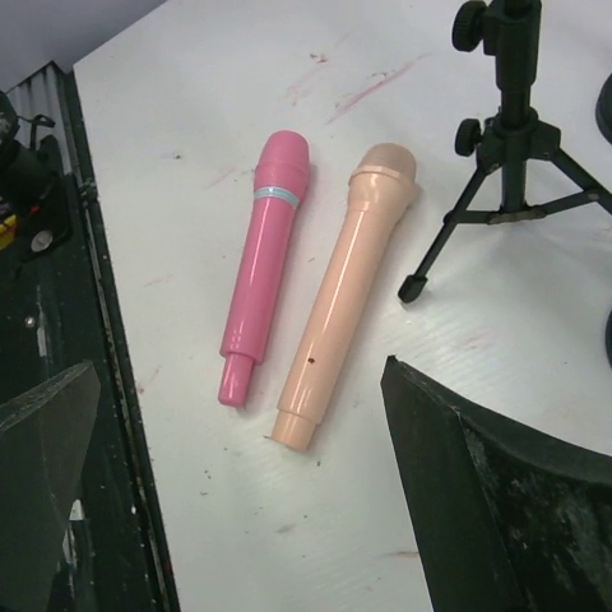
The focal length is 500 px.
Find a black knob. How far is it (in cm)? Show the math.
Pixel: (469, 134)
Endpoints: (465, 156), (471, 119)
Span in the image = sqrt((471 - 465)**2 + (156 - 119)**2) = 37 px
True span ~ 2.2 cm
Depth = focal length * true span / span in the image = 500 * 2.2 / 37 = 29.7 cm
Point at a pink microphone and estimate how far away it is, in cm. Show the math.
Pixel: (283, 171)
Endpoints: (240, 264), (281, 273)
Span in the image = sqrt((281 - 240)**2 + (273 - 264)**2) = 42 px
True span ~ 3.3 cm
Depth = focal length * true span / span in the image = 500 * 3.3 / 42 = 39.3 cm
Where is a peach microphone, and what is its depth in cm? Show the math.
Pixel: (381, 181)
Endpoints: (277, 440), (399, 146)
Span in the image = sqrt((399 - 277)**2 + (440 - 146)**2) = 318 px
True span ~ 22.9 cm
Depth = focal length * true span / span in the image = 500 * 22.9 / 318 = 36.0 cm
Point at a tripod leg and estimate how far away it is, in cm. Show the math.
Pixel: (413, 286)
Endpoints: (403, 301), (485, 172)
Span in the image = sqrt((485 - 403)**2 + (301 - 172)**2) = 153 px
True span ~ 9.9 cm
Depth = focal length * true span / span in the image = 500 * 9.9 / 153 = 32.4 cm
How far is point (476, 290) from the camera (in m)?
0.340
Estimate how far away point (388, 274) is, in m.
0.372
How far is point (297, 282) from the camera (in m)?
0.402
